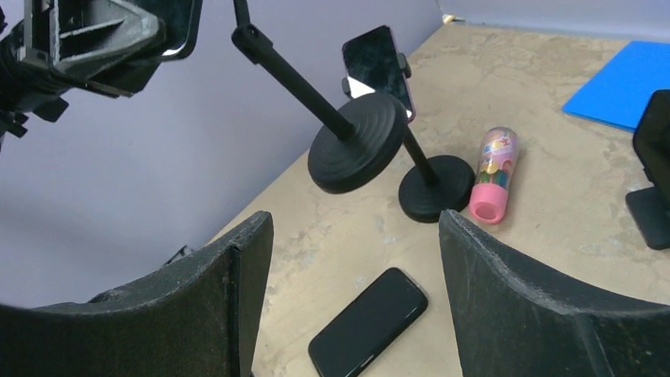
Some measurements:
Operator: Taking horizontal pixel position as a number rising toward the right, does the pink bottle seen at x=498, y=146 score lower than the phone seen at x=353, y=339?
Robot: no
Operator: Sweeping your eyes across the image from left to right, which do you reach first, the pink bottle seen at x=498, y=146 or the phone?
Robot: the phone
